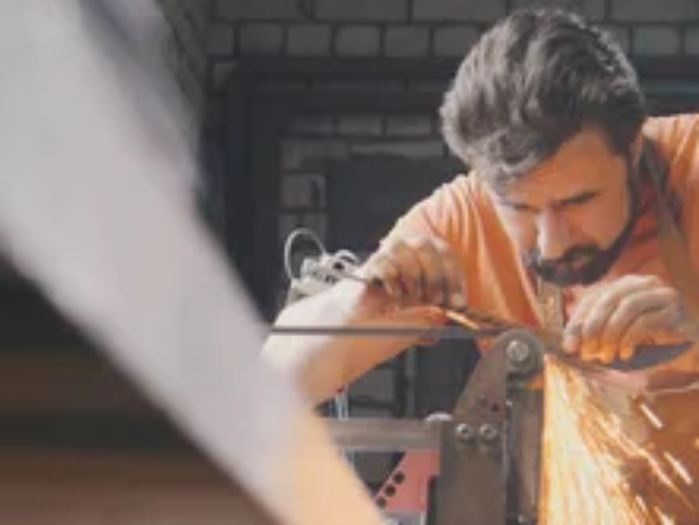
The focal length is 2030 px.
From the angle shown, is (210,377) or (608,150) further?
(608,150)

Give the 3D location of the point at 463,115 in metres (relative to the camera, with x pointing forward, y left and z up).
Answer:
(3.60, -0.20, 0.26)

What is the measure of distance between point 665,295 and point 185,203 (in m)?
2.86

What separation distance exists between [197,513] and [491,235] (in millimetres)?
2992

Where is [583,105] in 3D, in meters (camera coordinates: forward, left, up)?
(3.50, -0.39, 0.26)

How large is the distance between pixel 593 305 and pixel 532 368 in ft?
2.64

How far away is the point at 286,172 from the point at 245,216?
150mm

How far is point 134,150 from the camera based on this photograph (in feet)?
1.26

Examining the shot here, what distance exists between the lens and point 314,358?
3385 millimetres

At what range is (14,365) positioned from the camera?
1.50 ft

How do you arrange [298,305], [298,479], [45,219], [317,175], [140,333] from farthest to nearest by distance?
1. [317,175]
2. [298,305]
3. [298,479]
4. [140,333]
5. [45,219]

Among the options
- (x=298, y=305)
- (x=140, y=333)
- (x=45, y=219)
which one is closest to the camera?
(x=45, y=219)

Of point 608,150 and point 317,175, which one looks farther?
point 317,175

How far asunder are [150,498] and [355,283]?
2.74 meters

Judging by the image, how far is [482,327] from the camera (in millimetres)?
3452

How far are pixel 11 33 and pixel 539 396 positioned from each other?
7.13ft

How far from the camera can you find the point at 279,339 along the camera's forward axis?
3.47 meters

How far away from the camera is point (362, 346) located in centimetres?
346

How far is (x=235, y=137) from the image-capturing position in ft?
14.6

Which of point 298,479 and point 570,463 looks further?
point 570,463

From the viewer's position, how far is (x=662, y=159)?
362 centimetres

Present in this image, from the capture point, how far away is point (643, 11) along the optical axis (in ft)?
14.7

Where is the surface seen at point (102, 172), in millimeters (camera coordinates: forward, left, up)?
(362, 44, 16)
